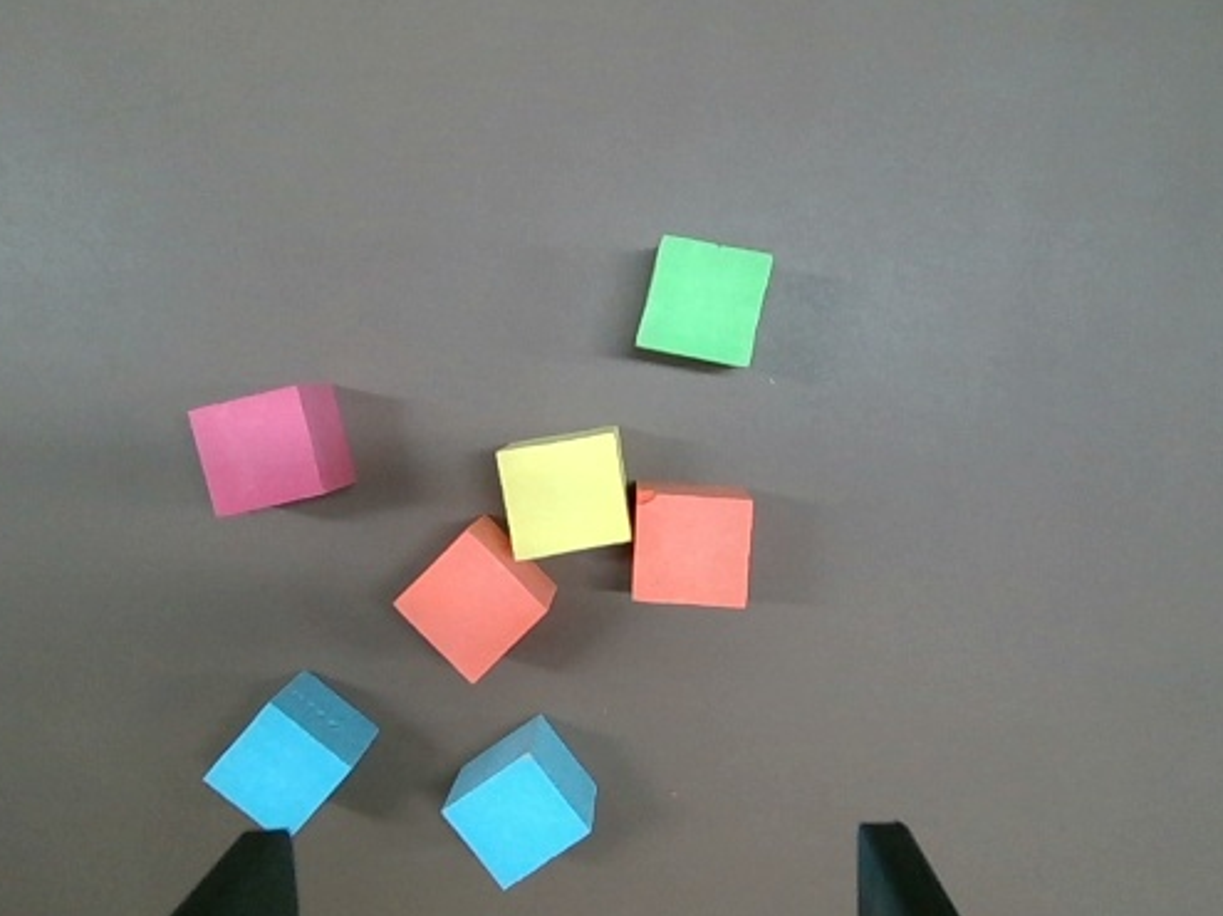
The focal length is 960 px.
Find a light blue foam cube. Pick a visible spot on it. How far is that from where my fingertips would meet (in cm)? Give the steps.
Where the fingertips would meet: at (578, 838), depth ≈ 16.4 cm
Light blue foam cube: at (523, 795), depth ≈ 52.9 cm
Forward = object depth − fingertip depth = 52.9 − 16.4 = 36.5 cm
Right of the fingertips ≈ -5.5 cm
Down from the fingertips ≈ 11.0 cm
Straight-line distance = √(forward² + right² + down²) = √(36.5² + (-5.5)² + 11.0²) = 38.5 cm
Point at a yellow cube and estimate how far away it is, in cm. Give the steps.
Location: (563, 483)
Edges: (507, 503), (624, 484)
Size in the image = √((624 − 507)² + (503 − 484)²) = 119 px
Actual size ≈ 6.3 cm
Depth = focal length × actual size / size in the image = 960 × 6.3 / 119 = 50.8 cm
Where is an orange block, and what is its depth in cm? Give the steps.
Location: (474, 602)
Edges: (433, 643), (514, 562)
Size in the image = √((514 − 433)² + (643 − 562)²) = 115 px
Actual size ≈ 6.3 cm
Depth = focal length × actual size / size in the image = 960 × 6.3 / 115 = 52.6 cm
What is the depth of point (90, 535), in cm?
56.5
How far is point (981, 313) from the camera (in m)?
0.547
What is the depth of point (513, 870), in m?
0.536
